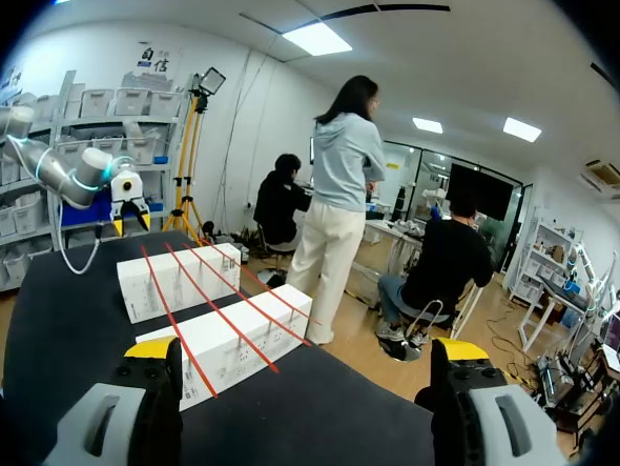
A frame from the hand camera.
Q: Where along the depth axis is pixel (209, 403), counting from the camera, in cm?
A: The depth is 22.4 cm.
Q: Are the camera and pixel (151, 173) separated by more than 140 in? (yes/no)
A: no
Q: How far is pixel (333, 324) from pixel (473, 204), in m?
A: Around 1.339 m.
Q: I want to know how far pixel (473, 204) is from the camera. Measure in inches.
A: I'd estimate 42.8 in.
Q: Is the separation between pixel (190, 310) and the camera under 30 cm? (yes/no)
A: no
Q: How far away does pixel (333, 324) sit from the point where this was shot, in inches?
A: I'd estimate 64.4 in.
